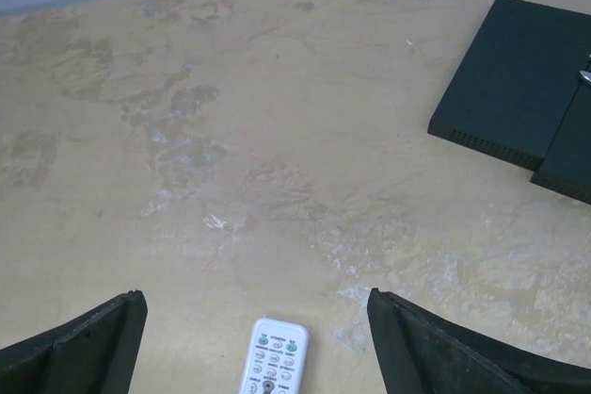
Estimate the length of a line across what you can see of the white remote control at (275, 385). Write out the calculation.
Real size ≈ 4.8 cm
Endpoints: (242, 378), (298, 390)
Size in the image = √((298 - 242)² + (390 - 378)²) = 57 px
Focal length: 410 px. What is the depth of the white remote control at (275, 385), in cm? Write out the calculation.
Distance from the camera = focal length × real size / size in the image = 410 × 4.8 / 57 = 34.5 cm
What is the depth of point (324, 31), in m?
0.473
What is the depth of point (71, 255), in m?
0.449
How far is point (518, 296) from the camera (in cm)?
33.6
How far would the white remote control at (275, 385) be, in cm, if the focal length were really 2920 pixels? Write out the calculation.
Distance from the camera = focal length × real size / size in the image = 2920 × 4.8 / 57 = 245.9 cm
